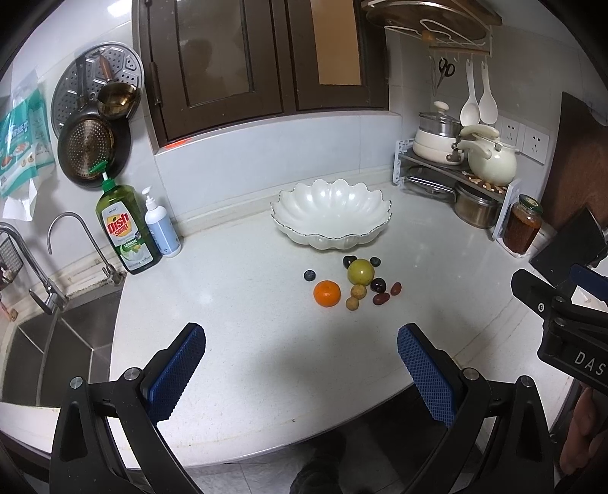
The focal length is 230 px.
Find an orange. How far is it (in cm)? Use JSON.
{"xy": [327, 293], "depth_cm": 37.9}
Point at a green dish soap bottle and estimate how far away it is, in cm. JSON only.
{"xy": [125, 228], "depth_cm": 42.8}
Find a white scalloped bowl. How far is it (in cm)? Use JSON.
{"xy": [331, 217], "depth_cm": 60.1}
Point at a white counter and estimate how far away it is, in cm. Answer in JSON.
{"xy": [236, 323], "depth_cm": 37.9}
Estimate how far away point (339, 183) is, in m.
0.629
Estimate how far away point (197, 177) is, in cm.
54.4
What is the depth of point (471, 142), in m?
0.421
